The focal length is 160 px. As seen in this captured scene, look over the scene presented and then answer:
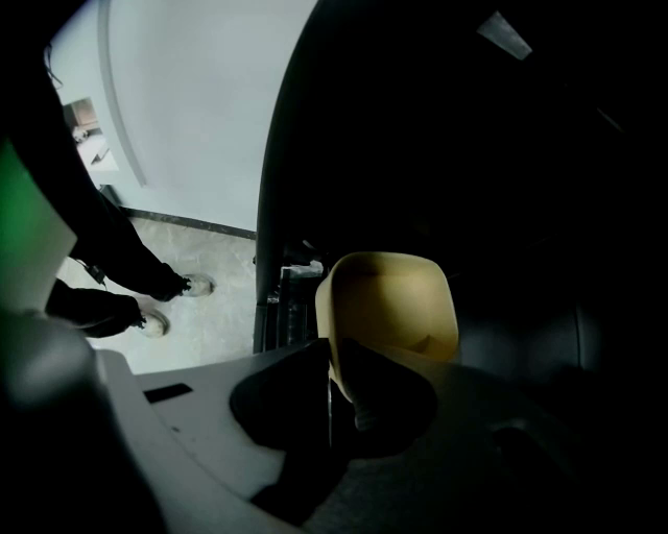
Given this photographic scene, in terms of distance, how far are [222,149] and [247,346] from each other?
2.522 feet

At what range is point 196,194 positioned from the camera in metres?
0.494

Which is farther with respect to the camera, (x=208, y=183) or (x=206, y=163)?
(x=208, y=183)

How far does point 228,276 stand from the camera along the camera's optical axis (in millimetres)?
683

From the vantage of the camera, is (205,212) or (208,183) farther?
(205,212)

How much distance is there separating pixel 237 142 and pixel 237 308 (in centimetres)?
66.3

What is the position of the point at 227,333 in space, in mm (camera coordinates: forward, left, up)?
(595, 484, -315)

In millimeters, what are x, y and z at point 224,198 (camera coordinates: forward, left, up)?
(540, 446, 263)

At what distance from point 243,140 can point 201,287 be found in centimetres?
62.1

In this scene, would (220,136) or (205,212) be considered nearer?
(220,136)

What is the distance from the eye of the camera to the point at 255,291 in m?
0.718

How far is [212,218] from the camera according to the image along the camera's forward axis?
644mm

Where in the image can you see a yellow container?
(392, 304)

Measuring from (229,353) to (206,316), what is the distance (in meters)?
0.194

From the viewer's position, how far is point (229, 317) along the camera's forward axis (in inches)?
24.52

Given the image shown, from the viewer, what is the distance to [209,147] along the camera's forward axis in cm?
33.8

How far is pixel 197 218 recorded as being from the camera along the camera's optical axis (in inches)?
24.81

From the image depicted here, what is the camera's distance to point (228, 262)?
70.6cm
